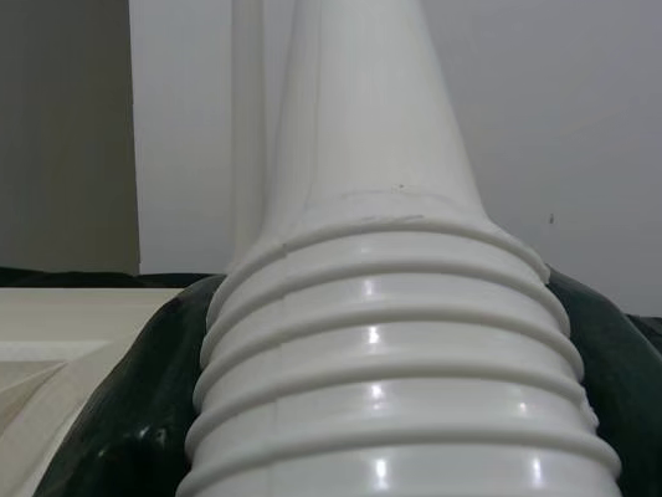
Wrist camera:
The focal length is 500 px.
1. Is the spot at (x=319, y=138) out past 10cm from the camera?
no
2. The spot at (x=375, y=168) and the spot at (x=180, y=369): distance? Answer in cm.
3.6cm
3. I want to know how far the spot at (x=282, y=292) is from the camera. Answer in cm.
6.0cm
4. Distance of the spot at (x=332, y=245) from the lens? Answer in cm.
6.0cm
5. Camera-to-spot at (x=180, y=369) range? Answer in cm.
6.5cm
